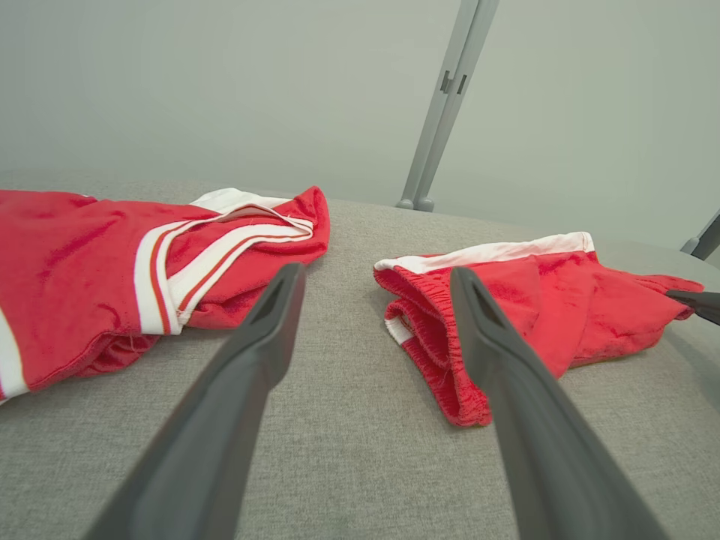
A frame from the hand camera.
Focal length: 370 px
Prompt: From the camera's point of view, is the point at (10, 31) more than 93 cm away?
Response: No

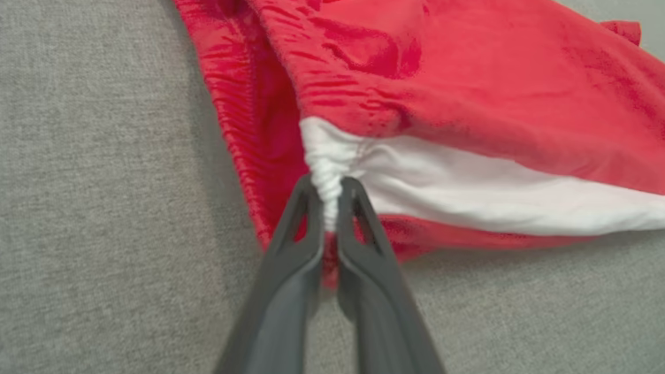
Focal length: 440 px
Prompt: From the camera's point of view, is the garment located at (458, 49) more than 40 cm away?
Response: No

